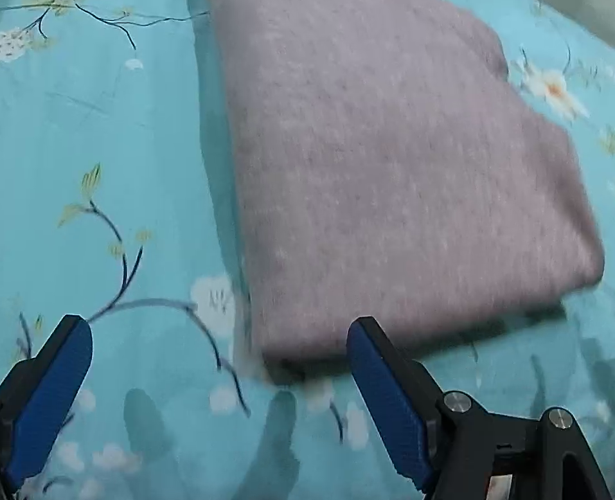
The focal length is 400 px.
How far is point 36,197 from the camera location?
6.51 inches

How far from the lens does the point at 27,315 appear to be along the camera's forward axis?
0.139 m

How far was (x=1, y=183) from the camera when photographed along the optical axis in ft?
0.530

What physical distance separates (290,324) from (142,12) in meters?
0.269

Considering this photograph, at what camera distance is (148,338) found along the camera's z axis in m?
0.153

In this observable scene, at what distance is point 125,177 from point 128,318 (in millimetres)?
77

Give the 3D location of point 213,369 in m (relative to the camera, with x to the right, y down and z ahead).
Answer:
(-0.037, 0.050, 0.155)

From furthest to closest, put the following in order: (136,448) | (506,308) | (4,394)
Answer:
(506,308), (136,448), (4,394)

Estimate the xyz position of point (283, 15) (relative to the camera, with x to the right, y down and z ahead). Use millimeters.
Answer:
(-9, -144, 215)

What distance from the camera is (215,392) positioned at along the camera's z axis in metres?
0.151

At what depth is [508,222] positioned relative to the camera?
195 millimetres

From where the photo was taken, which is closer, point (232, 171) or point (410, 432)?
point (410, 432)

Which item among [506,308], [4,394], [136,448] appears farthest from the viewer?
[506,308]

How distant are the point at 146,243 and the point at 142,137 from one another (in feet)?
0.227

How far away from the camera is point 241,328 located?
167mm

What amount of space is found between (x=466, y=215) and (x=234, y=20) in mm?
179

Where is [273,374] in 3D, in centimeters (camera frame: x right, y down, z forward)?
(-1.3, 5.2, 16.1)

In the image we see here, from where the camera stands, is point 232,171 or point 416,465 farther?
point 232,171

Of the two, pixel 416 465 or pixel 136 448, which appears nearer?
pixel 416 465

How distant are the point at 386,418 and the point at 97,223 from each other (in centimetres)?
15.3

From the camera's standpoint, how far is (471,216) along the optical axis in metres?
0.192

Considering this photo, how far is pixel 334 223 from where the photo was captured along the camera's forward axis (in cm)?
16.9

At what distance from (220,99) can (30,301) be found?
0.163 m
